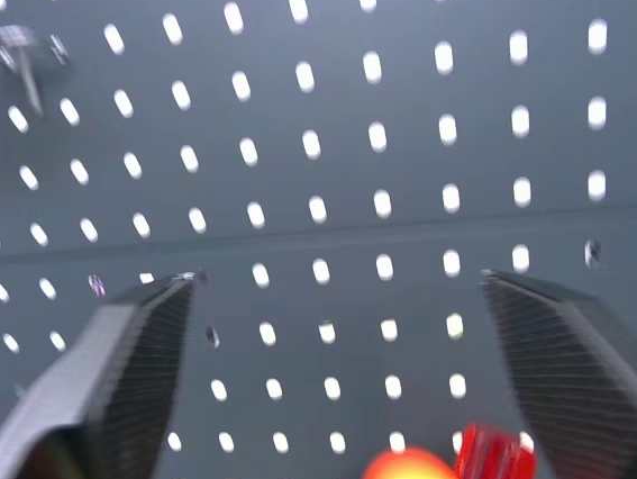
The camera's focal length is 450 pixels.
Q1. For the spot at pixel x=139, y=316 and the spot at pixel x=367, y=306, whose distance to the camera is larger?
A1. the spot at pixel x=367, y=306

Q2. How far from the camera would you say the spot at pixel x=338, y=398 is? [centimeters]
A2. 16.0 centimeters

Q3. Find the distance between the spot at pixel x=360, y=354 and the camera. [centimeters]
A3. 15.8 centimeters

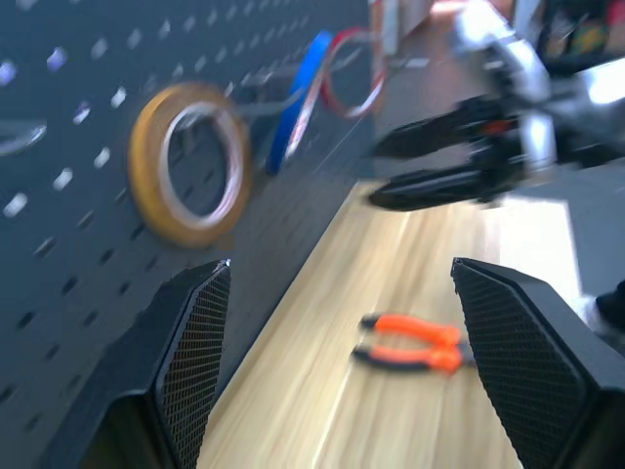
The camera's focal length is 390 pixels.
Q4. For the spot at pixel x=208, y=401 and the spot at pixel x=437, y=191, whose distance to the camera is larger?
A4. the spot at pixel x=437, y=191

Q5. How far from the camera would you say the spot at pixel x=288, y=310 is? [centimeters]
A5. 39.9 centimeters

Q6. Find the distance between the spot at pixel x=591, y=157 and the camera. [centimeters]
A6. 22.8 centimeters

